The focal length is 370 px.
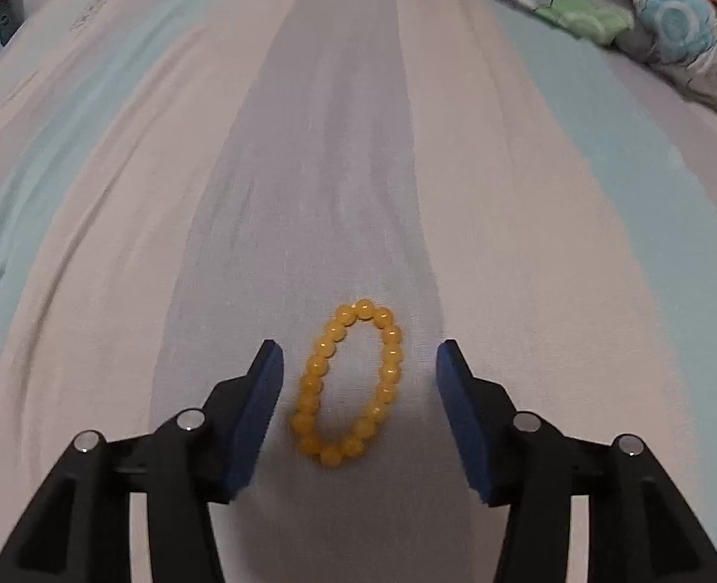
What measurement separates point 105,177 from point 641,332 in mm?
396

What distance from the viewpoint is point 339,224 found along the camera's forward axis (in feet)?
0.693

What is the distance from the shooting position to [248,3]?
395 mm

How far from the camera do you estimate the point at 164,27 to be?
381 millimetres

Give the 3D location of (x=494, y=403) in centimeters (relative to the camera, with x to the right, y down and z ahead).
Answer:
(3.5, 3.0, 8.9)

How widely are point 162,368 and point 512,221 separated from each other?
21.6 centimetres

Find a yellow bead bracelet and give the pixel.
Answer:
(351, 386)

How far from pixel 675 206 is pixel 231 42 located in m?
0.487

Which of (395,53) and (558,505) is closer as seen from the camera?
(558,505)

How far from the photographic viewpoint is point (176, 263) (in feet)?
0.651

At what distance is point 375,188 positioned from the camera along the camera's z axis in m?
0.225

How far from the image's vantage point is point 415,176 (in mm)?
229

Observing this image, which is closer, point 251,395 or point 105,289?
point 251,395

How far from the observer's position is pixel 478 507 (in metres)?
0.139

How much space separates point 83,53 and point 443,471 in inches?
28.04

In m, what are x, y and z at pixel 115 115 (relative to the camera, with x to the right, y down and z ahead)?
(-0.246, -0.169, 0.280)

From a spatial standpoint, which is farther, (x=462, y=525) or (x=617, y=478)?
(x=462, y=525)

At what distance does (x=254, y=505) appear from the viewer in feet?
0.464
